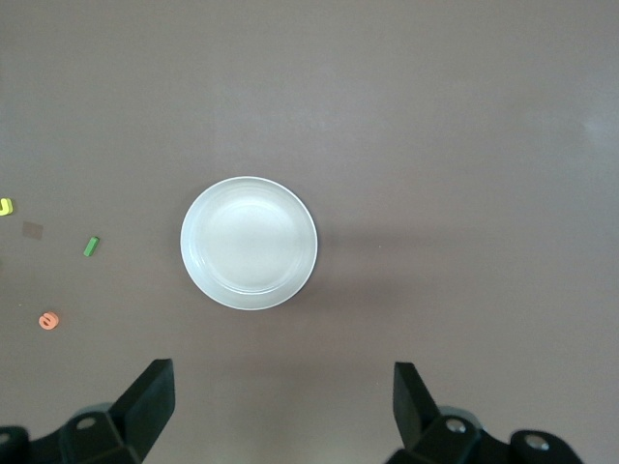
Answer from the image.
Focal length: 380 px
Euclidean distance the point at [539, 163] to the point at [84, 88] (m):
0.669
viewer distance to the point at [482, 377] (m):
0.600
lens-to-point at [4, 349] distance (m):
0.593
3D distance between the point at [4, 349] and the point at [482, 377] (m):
0.768
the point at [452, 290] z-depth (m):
0.579
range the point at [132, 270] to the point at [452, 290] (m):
0.495
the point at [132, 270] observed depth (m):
0.573
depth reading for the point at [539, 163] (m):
0.549
